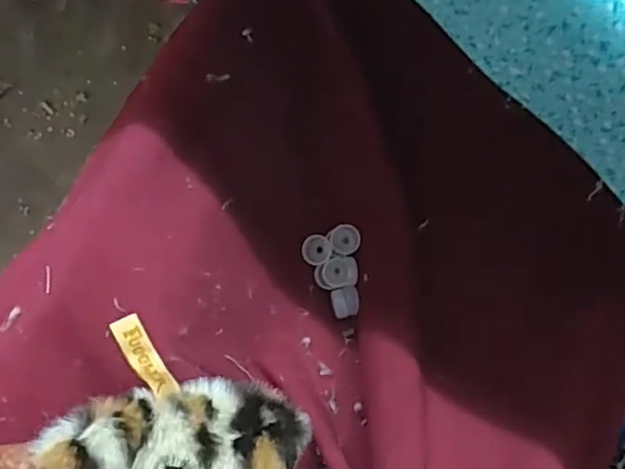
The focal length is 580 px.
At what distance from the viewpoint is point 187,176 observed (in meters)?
0.278

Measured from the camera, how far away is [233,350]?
0.301m

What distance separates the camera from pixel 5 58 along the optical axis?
0.856m

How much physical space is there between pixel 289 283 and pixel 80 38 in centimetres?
70.2

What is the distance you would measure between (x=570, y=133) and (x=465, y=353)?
0.184m

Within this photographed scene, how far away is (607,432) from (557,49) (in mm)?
246

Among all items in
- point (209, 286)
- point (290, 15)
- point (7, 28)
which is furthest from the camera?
point (7, 28)

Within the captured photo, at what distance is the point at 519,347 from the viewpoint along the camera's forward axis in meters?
0.318

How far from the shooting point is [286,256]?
32.2 cm

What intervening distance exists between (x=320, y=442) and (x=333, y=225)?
0.115 m

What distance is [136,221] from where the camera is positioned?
26.3 centimetres

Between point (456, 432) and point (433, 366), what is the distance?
36 mm

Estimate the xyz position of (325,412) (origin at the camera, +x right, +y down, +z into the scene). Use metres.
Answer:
(0.007, 0.095, 0.306)

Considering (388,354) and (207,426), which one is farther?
(388,354)

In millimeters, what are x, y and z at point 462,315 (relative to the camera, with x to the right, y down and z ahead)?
(85, 46, 326)

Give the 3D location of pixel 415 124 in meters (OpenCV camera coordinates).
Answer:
(0.056, -0.059, 0.314)

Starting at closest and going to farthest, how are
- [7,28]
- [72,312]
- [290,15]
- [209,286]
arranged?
[72,312]
[209,286]
[290,15]
[7,28]

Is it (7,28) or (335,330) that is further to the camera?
(7,28)

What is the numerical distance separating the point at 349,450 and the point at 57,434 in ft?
0.536

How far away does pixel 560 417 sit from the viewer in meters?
0.306

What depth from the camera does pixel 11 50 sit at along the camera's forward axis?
33.64 inches

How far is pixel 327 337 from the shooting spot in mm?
326

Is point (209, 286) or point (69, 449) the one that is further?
point (209, 286)
